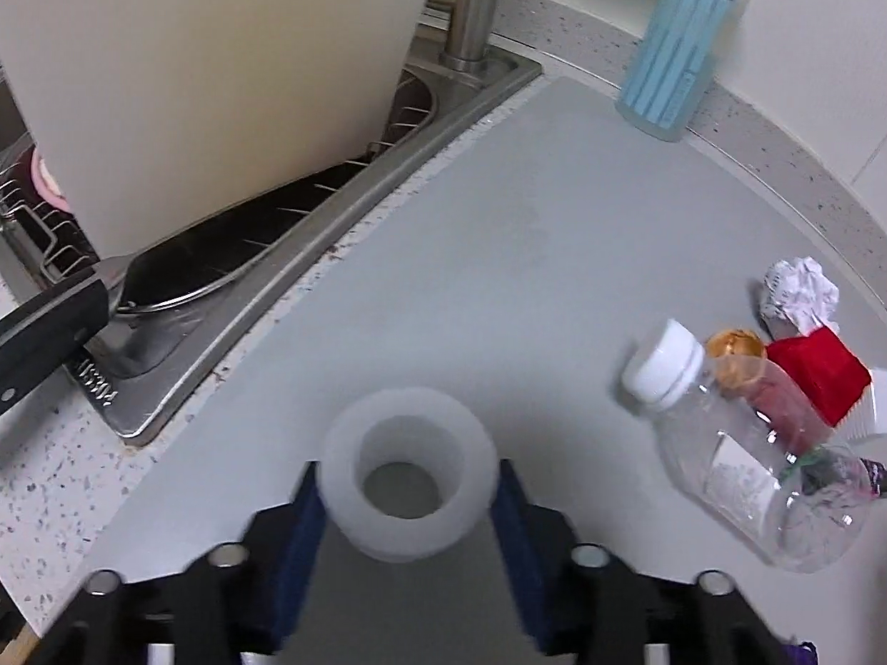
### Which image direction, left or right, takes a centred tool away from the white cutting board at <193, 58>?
Right.

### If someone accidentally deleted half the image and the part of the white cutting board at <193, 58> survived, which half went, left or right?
Right.

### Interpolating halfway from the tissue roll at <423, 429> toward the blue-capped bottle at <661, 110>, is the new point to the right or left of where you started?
Right.

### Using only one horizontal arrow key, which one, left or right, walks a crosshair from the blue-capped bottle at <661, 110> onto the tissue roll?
Left.

